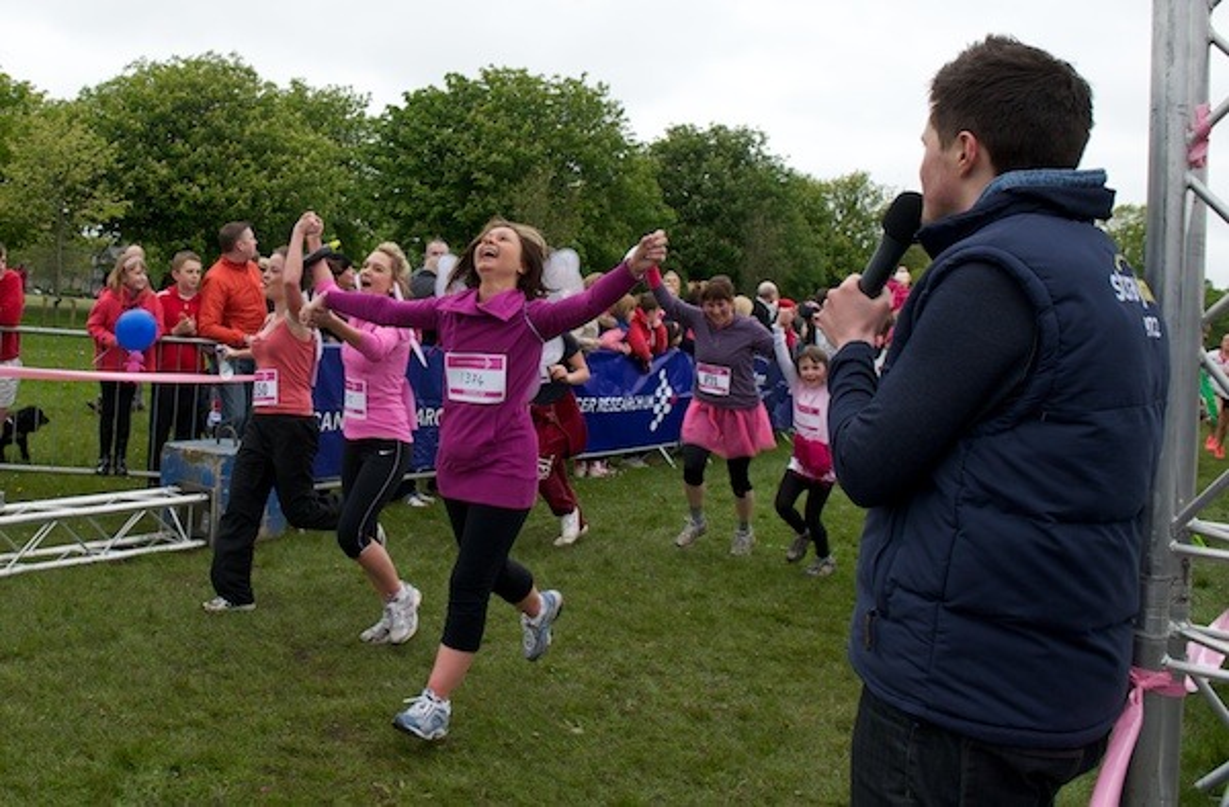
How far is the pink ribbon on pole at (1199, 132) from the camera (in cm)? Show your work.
Edges: (1204, 104), (1193, 169)
Real span ≈ 14.9 cm
Span in pixels = √((1204 − 1193)² + (169 − 104)²) = 66 px
Focal length ≈ 1130 px
Depth = focal length × real span ÷ span in pixels = 1130 × 14.9 ÷ 66 = 255.1 cm
